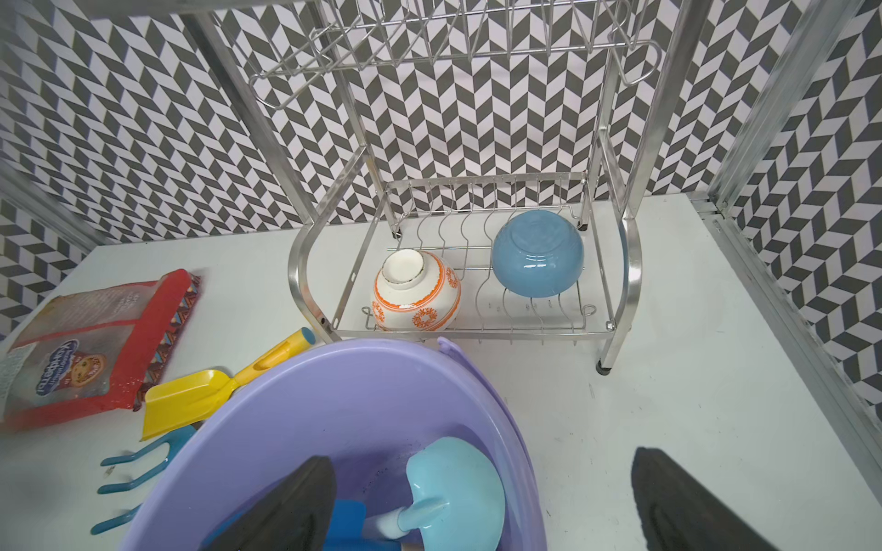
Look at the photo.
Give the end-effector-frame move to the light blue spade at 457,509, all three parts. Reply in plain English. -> 7 mm to the left, 117 mm down and 54 mm forward, relative to the hand.
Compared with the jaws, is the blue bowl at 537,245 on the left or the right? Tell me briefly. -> Right.
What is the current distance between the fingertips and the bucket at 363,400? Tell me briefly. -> Distance is 157 mm.
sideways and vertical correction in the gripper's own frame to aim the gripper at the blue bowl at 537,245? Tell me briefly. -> Shift 78 mm to the right and 26 mm down.
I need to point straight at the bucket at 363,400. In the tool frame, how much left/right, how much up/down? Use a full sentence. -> It's 78 mm to the left and 84 mm down in the gripper's frame.
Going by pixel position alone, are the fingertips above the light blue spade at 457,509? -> Yes.
